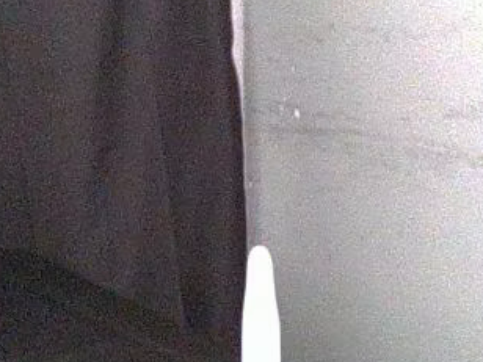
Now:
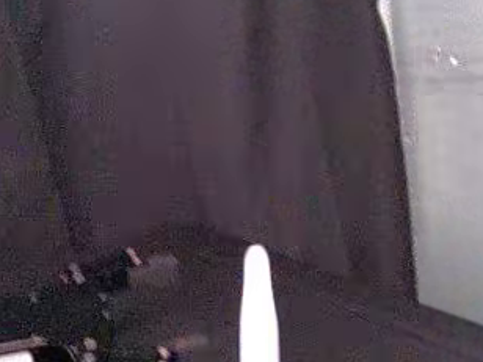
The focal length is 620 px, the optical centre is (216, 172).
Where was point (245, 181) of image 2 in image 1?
[83, 211]
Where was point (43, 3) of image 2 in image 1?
out of view
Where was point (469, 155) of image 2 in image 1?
[305, 206]
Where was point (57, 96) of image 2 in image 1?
out of view
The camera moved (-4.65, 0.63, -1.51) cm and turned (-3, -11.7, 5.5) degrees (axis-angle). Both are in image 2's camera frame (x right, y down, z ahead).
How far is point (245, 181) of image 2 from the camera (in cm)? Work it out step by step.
Match in image 1: (83, 211)
Lens distortion: small
With the camera's turn undone = (83, 211) rotated by (3, 11.7, -5.5) degrees = (214, 184)
Parallax in x = 214 − 245 = -31 px
Pixels from centre = 214 − 216 = -2 px
Depth = (focal length × move right − pixels from centre × move ahead) ÷ parallax = (620 × (-4.65) − (-2) × (-1.51)) ÷ (-31) = (-2883 − 3.02) ÷ (-31) = -2886.02 ÷ (-31) = 93.1 cm
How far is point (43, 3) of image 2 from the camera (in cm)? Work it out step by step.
Match in image 1: out of view, so can't triangulate
Depth by eye ≈ 78.8 cm
